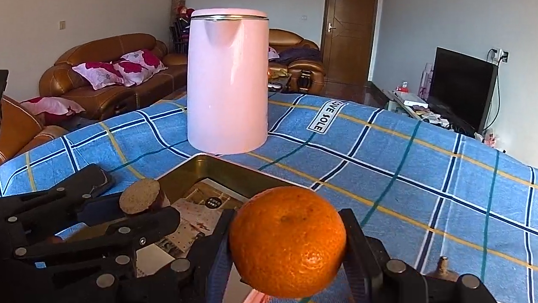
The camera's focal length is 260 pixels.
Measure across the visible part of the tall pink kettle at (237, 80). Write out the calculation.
Actual size ≈ 12.4 cm
Edge pixels: (187, 80), (267, 81)
Size in the image = sqrt((267 - 187)^2 + (81 - 80)^2) = 80 px
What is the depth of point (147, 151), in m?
0.375
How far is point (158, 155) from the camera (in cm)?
37.2
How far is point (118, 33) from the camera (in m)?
2.666
